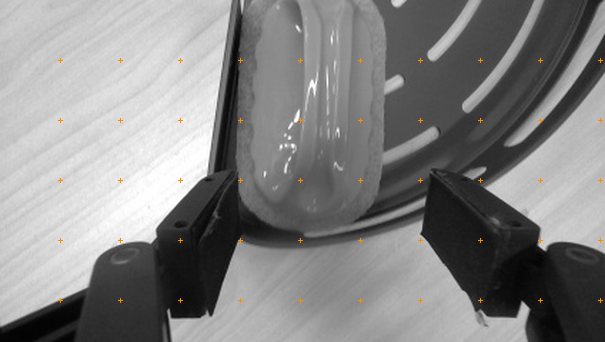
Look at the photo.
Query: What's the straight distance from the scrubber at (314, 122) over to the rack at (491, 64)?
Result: 139 mm
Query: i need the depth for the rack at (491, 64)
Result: 202 mm
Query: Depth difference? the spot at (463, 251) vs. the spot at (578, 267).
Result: 21 mm
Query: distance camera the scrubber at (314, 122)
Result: 146 mm
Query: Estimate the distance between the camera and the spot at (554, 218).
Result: 214 mm
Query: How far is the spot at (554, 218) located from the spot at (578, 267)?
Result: 196 mm
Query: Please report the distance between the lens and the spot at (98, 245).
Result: 177 mm
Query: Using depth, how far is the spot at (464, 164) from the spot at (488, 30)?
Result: 89 mm
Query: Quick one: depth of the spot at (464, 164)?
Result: 200 mm
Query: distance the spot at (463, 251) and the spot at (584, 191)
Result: 206 mm
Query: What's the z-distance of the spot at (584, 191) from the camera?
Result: 216 mm
